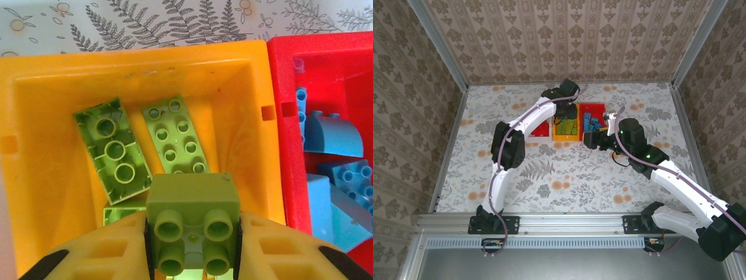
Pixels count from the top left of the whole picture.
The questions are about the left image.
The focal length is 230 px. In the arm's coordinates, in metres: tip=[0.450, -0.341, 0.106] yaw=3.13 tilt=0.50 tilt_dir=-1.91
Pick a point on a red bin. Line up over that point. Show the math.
Red bin: at (294, 148)
Going straight down, the gripper lands at: (192, 223)
Gap right in the image: about 0.050 m
Gap up in the image: about 0.030 m
Image right, in the arm's axes = (cos(yaw), sin(yaw)) = (cos(3.13), sin(3.13)) = (-1.000, 0.012)
Image up, in the arm's axes = (-sin(yaw), cos(yaw)) = (-0.012, -1.000)
Move = gap right * image right + gap up * image up = 0.050 * (-1.000, 0.012) + 0.030 * (-0.012, -1.000) = (-0.050, -0.029) m
New position = tip + move = (0.450, -0.341) + (-0.050, -0.029) = (0.400, -0.370) m
Distance to move = sqrt((-0.050)^2 + (-0.029)^2) = 0.058 m
Lined up before moving (within 0.02 m)? 0.058 >= 0.02, so no
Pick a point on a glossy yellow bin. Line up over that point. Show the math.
Glossy yellow bin: at (53, 152)
Going straight down, the gripper lands at: (192, 223)
Gap right in the image: about -0.064 m
Gap up in the image: about 0.030 m
Image right, in the arm's axes = (cos(yaw), sin(yaw)) = (cos(3.13), sin(3.13)) = (-1.000, 0.012)
Image up, in the arm's axes = (-sin(yaw), cos(yaw)) = (-0.012, -1.000)
Move = gap right * image right + gap up * image up = -0.064 * (-1.000, 0.012) + 0.030 * (-0.012, -1.000) = (0.064, -0.031) m
New position = tip + move = (0.450, -0.341) + (0.064, -0.031) = (0.514, -0.372) m
Distance to move = sqrt(0.064^2 + (-0.031)^2) = 0.071 m
Lined up before moving (within 0.02 m)? 0.071 >= 0.02, so no
